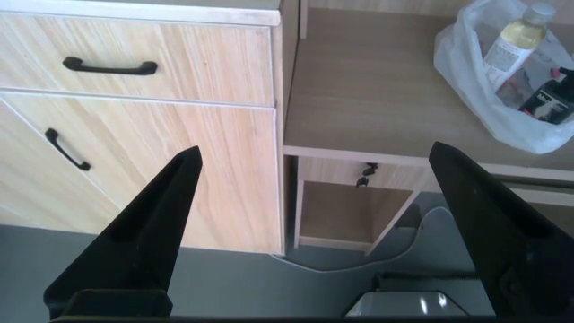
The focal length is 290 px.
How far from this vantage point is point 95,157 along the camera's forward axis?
578 mm

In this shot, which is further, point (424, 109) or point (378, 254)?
point (378, 254)

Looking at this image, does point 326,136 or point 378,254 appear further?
point 378,254

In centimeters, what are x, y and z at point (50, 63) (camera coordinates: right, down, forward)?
(-30.4, -13.7, 39.2)

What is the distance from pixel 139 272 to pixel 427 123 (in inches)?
22.44

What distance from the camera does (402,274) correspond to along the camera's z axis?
1052 mm

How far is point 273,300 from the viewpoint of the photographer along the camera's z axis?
102.2 centimetres

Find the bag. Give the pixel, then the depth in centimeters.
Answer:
(466, 81), 53.6 centimeters

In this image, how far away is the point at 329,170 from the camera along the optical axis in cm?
58.1

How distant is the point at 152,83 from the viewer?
0.41 metres

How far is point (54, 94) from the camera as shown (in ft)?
1.45

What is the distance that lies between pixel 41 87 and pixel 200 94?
235mm

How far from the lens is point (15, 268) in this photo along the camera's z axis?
1.10 m

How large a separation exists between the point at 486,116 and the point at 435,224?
756mm

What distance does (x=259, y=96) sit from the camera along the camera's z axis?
0.41m

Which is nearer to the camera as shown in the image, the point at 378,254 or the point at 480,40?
the point at 480,40

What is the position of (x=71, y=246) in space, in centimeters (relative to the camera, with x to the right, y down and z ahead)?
(-80.8, 30.3, 114.5)

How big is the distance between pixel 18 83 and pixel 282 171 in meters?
0.42
